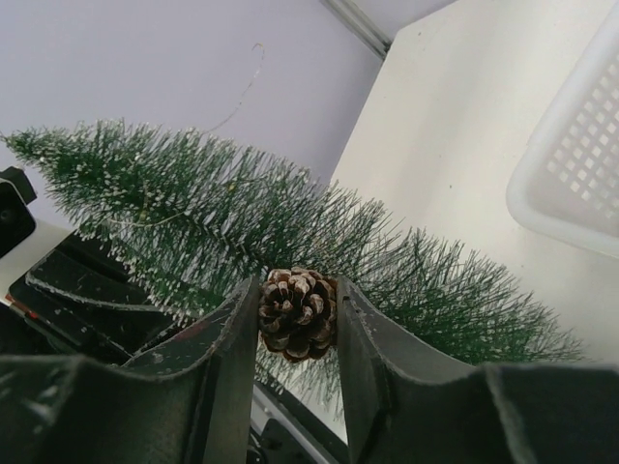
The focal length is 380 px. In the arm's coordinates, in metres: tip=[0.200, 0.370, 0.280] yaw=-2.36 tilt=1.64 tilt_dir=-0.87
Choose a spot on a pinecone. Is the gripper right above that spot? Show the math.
Pinecone: at (297, 318)
Where the gripper would land: (299, 286)
Gap right in the picture ≈ 0.001 m
Gap up in the picture ≈ -0.016 m
Picture right, in the arm's axes = (cos(yaw), sin(yaw)) = (cos(-2.36), sin(-2.36)) = (-0.710, -0.704)
Picture up, in the arm's axes = (-sin(yaw), cos(yaw)) = (0.704, -0.710)
Move = gap right * picture right + gap up * picture up = 0.001 * (-0.710, -0.704) + (-0.016) * (0.704, -0.710) = (-0.012, 0.011) m
New position = tip + move = (0.200, 0.370) + (-0.012, 0.011) = (0.188, 0.381) m
Distance to move = sqrt((-0.012)^2 + 0.011^2) = 0.016 m
Lined up (within 0.02 m)? 0.016 < 0.02, so yes
